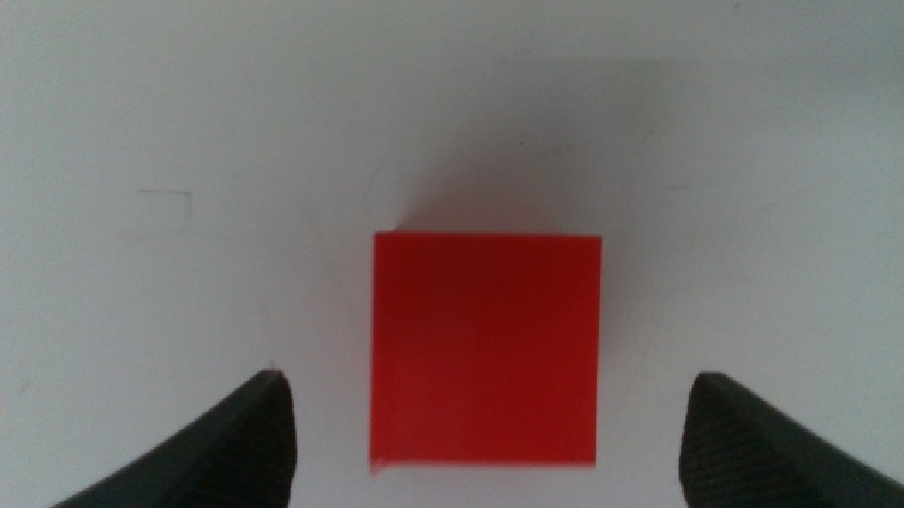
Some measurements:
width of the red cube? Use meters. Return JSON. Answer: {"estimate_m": 0.054}
